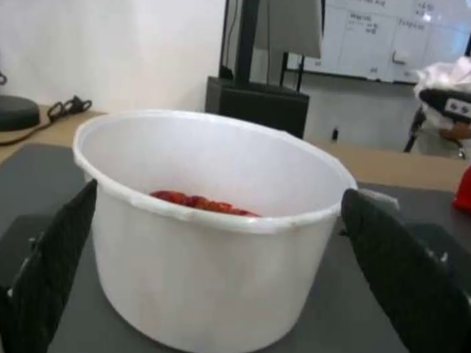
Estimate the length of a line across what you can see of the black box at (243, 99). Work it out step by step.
True size ≈ 21.5 cm
Edge pixels: (206, 89), (305, 116)
Apparent size = sqrt((305 - 206)^2 + (116 - 89)^2) = 103 px
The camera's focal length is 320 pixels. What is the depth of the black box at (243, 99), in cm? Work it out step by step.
Distance = focal length * true size / apparent size = 320 * 21.5 / 103 = 66.8 cm
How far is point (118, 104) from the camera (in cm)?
77.7
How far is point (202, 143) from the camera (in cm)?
36.9
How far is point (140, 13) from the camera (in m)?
0.73
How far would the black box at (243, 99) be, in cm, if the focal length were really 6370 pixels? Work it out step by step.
Distance = focal length * true size / apparent size = 6370 * 21.5 / 103 = 1329.7 cm
